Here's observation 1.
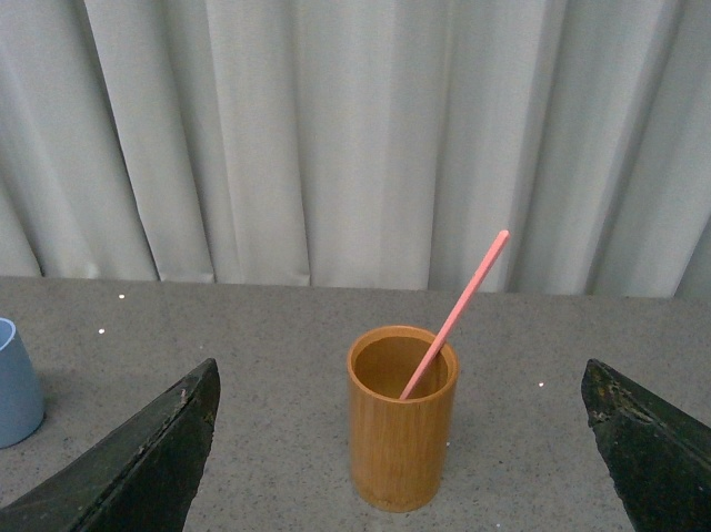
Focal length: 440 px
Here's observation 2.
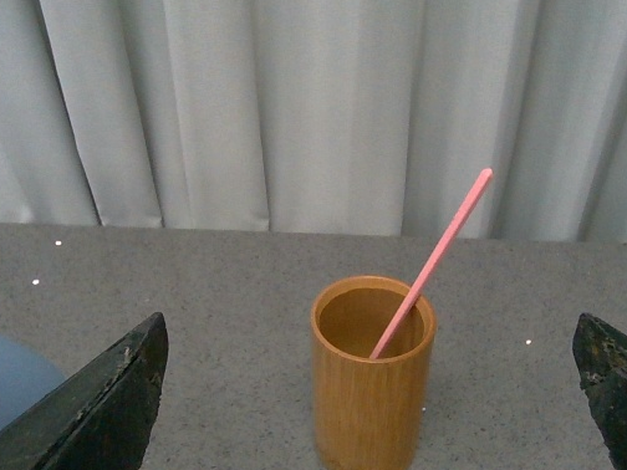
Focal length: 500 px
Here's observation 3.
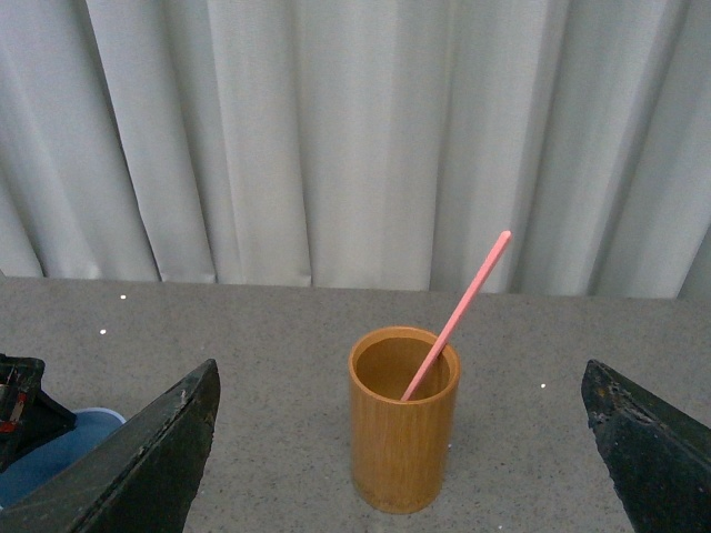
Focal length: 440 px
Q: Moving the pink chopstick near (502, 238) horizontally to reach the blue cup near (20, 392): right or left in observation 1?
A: left
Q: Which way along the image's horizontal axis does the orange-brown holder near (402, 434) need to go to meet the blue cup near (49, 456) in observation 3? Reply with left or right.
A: left
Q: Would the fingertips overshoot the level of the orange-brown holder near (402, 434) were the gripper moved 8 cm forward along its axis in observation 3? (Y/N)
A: N.
